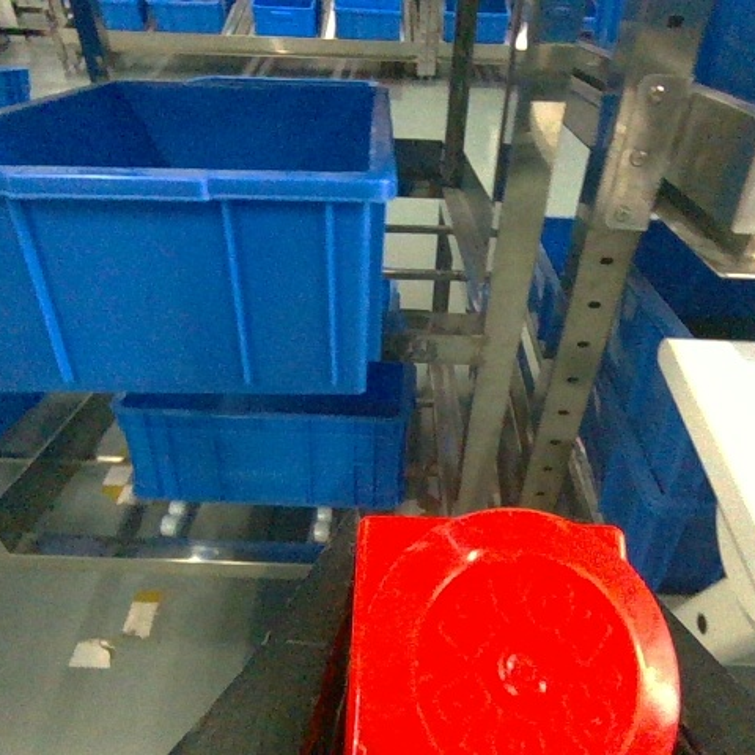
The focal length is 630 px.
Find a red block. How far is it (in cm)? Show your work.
Location: (505, 645)
Endpoints: (353, 631), (667, 631)
Size in pixels = 667 − 353 = 314 px
True size ≈ 3.3 cm
Distance from the camera = focal length × true size ÷ size in pixels = 630 × 3.3 ÷ 314 = 6.6 cm
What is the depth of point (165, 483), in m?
0.975
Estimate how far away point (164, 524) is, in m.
0.946
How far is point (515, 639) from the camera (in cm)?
6.4
